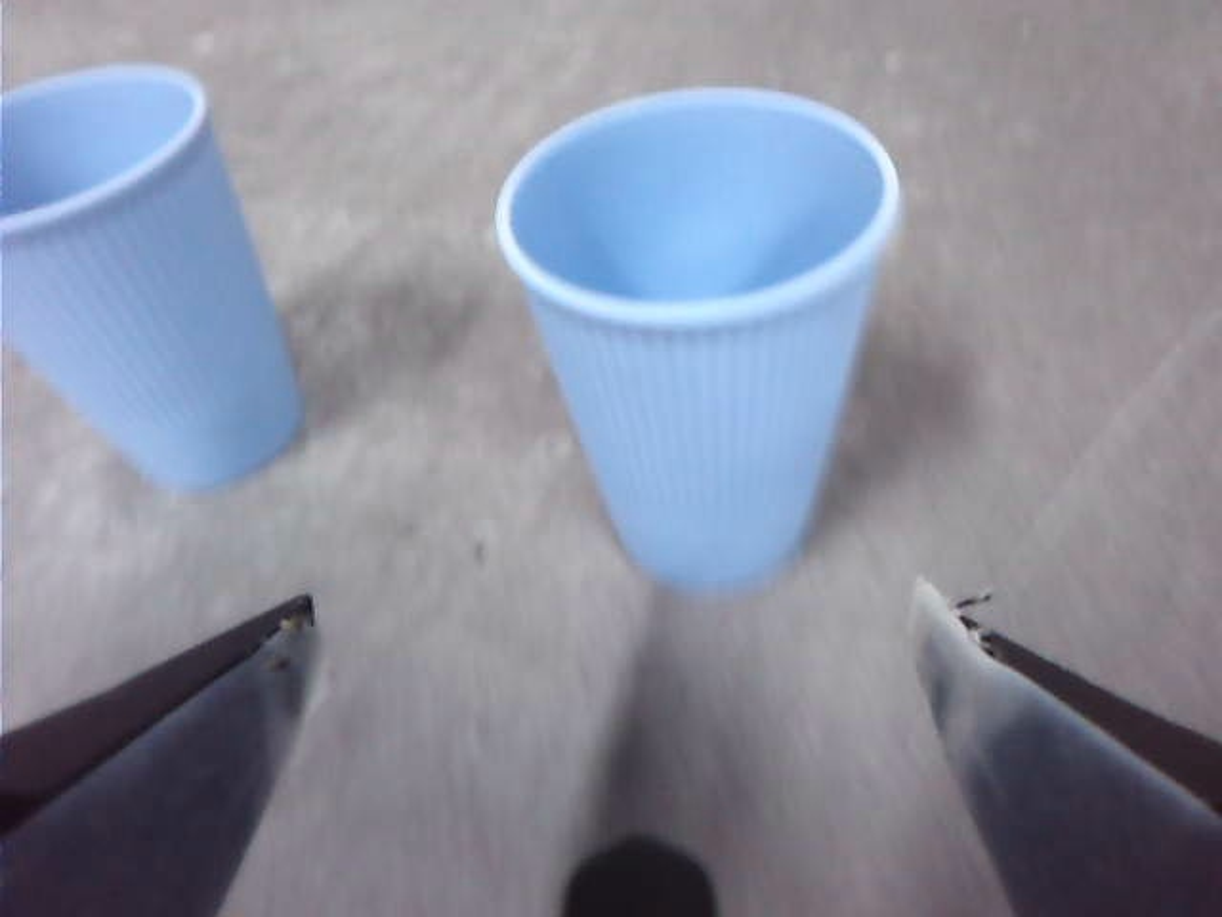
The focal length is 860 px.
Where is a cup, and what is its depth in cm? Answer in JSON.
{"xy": [694, 234], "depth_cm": 22.4}
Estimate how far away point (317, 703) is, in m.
0.228
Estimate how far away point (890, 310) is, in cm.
30.9
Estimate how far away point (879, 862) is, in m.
0.187
